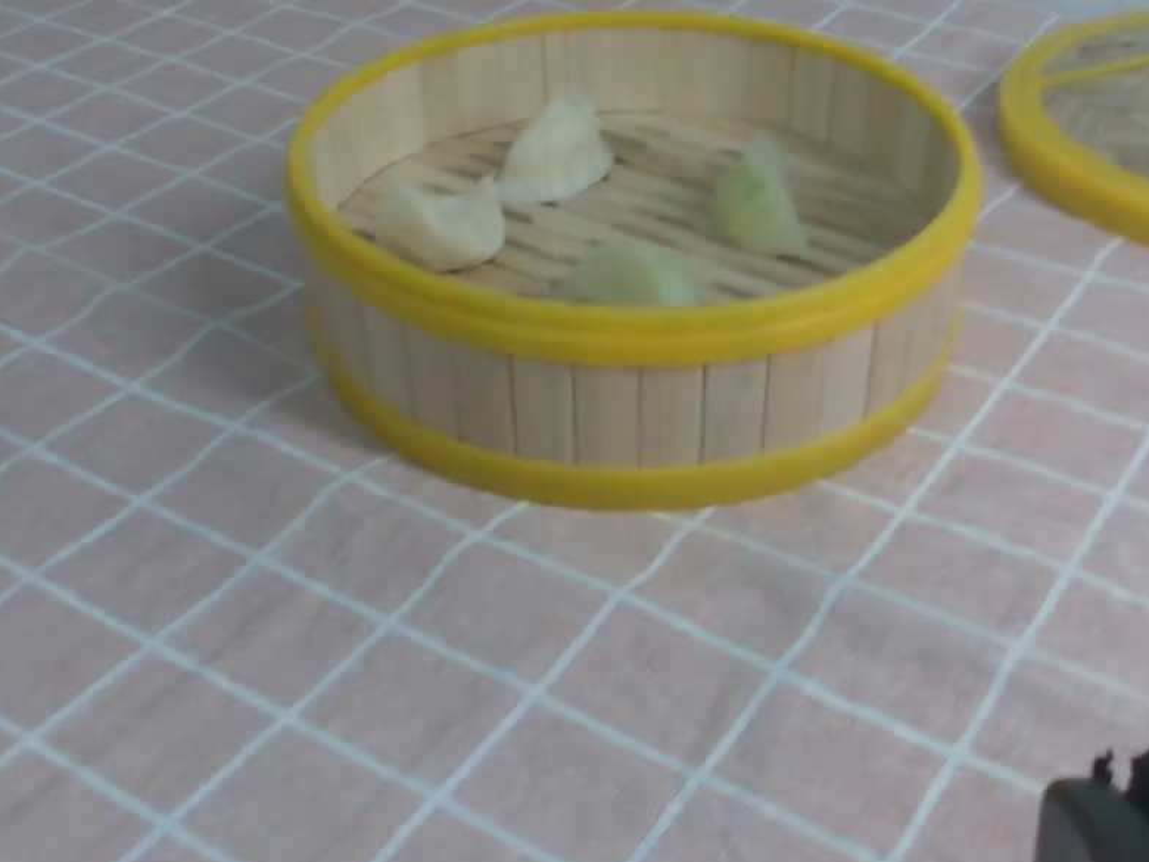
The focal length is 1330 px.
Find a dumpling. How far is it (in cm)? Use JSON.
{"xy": [560, 156], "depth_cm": 49.5}
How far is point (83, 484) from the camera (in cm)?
42.3
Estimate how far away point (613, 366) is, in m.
0.372
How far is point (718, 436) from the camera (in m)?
0.392
